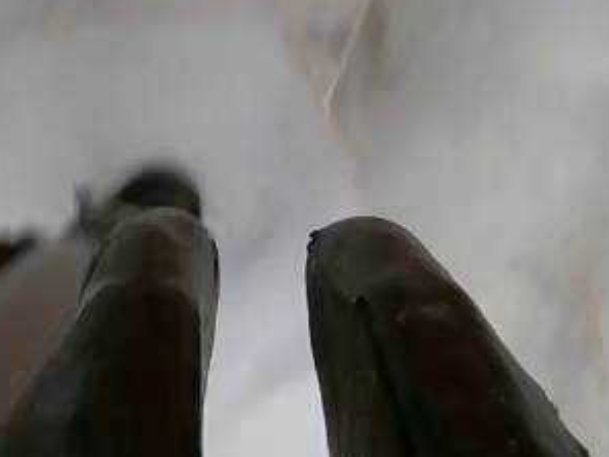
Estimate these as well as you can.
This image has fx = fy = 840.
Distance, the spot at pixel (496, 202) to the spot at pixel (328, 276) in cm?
58.6

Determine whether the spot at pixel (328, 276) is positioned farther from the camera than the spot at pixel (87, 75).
No.

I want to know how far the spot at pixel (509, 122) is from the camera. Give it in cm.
64.7

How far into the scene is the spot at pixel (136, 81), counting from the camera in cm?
60.9

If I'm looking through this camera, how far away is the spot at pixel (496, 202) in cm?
65.7

